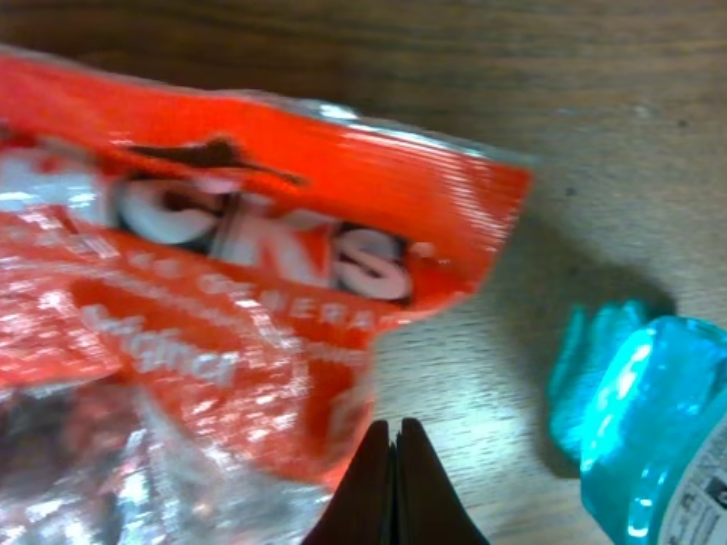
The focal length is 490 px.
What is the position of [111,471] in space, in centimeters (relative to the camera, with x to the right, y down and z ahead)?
(-6.0, 4.8, 12.1)

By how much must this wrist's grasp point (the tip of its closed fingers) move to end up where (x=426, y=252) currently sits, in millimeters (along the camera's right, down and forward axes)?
(9, -39, 20)

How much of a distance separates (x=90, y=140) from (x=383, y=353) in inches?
3.48

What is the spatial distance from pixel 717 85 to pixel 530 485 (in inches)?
5.68

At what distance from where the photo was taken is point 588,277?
0.488 ft

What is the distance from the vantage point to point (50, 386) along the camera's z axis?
116 mm

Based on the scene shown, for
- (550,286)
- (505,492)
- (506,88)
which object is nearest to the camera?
(506,88)

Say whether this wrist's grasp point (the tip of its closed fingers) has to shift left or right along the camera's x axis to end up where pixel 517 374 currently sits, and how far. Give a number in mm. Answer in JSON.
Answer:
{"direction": "right", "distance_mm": 43}

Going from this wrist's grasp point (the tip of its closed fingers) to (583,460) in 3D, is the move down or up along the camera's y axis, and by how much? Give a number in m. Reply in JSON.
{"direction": "down", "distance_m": 0.030}

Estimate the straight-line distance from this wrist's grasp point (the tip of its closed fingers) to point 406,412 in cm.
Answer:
5.7

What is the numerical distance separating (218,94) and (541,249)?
0.096 m

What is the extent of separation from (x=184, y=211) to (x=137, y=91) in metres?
0.024

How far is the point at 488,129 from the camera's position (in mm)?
127

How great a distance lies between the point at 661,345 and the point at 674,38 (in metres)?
0.088

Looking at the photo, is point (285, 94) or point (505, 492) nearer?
point (285, 94)

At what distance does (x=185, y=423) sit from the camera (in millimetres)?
120

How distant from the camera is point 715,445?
11.9cm

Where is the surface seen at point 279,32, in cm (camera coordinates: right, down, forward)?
(-1.8, -5.3, 11.0)

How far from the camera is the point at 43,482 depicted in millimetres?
120

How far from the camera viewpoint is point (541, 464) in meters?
0.171

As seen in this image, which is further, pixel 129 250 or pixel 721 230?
pixel 721 230

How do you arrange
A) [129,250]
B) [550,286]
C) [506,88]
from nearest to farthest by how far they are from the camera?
[129,250]
[506,88]
[550,286]

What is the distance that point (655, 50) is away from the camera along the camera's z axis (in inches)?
5.07

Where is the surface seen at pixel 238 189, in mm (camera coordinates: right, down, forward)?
(-26, -17, 106)

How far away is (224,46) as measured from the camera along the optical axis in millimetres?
109

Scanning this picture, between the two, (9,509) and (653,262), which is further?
(653,262)

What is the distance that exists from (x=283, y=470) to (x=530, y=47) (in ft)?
0.411
